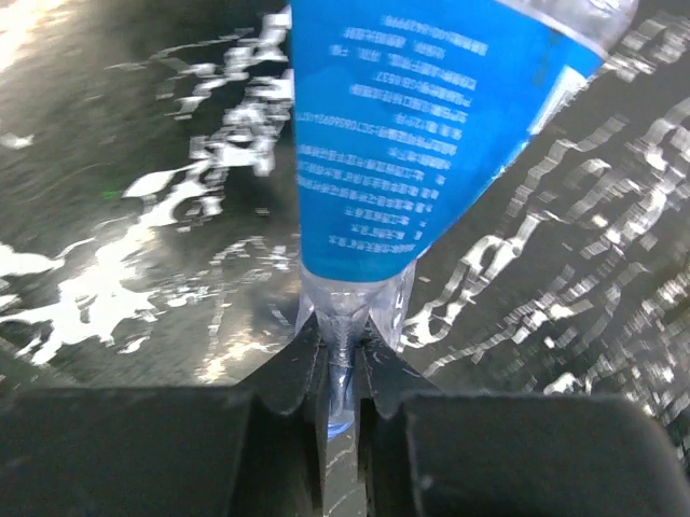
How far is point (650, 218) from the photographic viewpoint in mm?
272

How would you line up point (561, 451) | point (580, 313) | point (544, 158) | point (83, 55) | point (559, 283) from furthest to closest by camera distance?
point (580, 313), point (559, 283), point (544, 158), point (83, 55), point (561, 451)

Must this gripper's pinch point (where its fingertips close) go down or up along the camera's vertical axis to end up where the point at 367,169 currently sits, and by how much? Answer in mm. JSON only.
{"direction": "up", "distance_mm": 41}

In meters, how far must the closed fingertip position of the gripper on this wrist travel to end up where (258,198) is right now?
0.06

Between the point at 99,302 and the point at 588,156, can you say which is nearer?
the point at 99,302

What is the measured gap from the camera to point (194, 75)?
0.465ft

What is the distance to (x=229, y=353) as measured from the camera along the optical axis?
196mm

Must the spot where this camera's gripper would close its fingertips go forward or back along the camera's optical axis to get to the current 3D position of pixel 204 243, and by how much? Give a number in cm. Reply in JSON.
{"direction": "forward", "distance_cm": 2.0}

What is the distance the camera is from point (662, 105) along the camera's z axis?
23.0 cm

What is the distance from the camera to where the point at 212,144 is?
0.503 feet

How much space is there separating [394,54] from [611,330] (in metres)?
0.31

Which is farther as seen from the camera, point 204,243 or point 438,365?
point 438,365

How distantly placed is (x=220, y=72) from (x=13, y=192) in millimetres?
79

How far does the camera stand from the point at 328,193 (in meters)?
0.10

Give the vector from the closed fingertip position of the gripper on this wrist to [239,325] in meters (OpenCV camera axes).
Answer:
(-0.047, 0.010, 0.042)

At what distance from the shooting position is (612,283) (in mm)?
288

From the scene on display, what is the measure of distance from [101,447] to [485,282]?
0.755 ft

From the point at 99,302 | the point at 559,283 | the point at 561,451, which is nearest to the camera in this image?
the point at 561,451

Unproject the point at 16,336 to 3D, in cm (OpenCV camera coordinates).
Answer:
(-12.5, 2.8, 15.8)

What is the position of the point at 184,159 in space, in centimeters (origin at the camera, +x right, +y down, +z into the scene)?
(-5.9, -3.7, 15.2)

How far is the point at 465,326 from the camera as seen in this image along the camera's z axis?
0.25 meters

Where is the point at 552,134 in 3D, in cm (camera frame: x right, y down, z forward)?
(10.4, -6.5, 21.0)

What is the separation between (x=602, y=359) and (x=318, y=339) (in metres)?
0.30

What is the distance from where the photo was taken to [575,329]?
0.29 meters

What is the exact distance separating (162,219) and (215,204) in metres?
0.02

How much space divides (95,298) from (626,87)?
0.885 feet

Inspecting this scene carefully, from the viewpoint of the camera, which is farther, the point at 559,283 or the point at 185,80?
the point at 559,283
